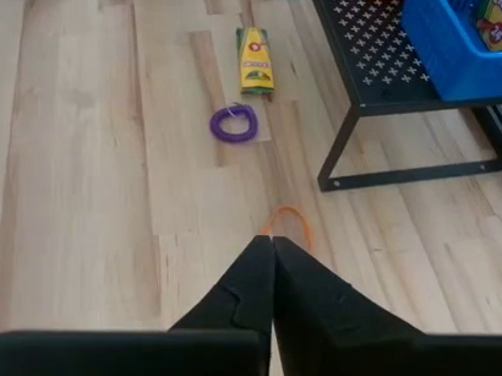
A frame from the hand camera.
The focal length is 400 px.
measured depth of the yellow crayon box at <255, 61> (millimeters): 464
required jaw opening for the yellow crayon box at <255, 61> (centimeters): 4
